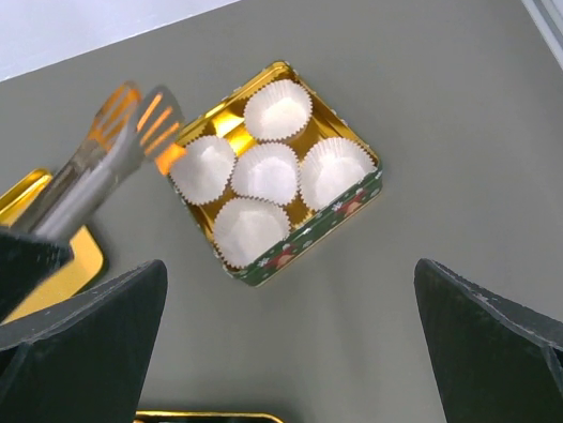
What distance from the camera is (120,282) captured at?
0.12 meters

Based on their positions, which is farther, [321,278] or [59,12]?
[59,12]

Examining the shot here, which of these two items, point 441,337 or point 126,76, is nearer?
point 441,337

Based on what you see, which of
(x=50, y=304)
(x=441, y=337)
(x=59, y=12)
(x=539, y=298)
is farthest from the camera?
(x=59, y=12)

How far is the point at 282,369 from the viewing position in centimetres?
36.8

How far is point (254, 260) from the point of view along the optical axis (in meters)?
0.35

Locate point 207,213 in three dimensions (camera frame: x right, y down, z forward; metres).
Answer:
(-0.072, 0.002, 0.413)

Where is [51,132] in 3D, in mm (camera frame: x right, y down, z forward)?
(-294, -101, 546)

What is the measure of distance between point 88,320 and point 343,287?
30.4 cm

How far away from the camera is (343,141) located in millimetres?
400

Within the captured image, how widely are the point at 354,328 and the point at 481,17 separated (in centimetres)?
35.7

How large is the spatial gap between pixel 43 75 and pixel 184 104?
9.47 inches

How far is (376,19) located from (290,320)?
1.148ft

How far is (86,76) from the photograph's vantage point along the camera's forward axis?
569mm

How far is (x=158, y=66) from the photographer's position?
0.54 m

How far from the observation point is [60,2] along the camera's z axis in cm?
51.9

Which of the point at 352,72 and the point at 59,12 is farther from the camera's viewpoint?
the point at 59,12

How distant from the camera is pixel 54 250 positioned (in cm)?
24.4

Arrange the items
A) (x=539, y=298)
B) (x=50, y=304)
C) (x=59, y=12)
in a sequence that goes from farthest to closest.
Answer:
(x=59, y=12), (x=50, y=304), (x=539, y=298)

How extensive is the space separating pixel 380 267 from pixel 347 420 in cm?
13.2

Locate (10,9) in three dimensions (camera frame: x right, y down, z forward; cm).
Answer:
(-32.9, -24.6, 51.9)

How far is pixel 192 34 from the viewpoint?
54.6cm

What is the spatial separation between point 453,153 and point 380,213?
92 mm
